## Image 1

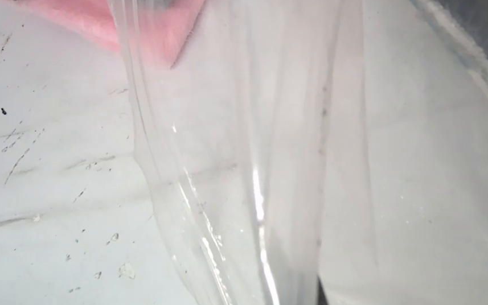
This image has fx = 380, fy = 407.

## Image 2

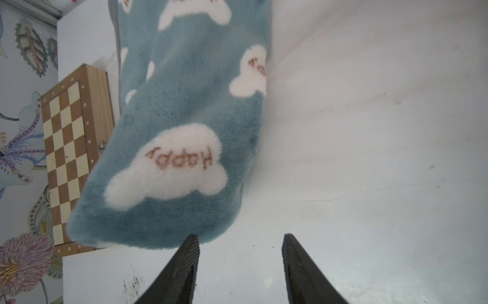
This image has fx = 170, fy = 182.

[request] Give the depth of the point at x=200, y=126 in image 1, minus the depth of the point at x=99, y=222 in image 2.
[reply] 7.2 in
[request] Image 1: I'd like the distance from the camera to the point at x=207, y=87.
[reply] 11.3 in
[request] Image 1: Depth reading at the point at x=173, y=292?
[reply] 10.4 in
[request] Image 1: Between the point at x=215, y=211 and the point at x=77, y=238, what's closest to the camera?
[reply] the point at x=215, y=211
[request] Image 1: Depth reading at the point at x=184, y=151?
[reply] 11.1 in
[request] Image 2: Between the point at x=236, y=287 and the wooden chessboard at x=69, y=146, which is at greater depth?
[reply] the wooden chessboard at x=69, y=146
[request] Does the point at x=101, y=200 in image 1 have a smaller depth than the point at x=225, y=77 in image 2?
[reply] no
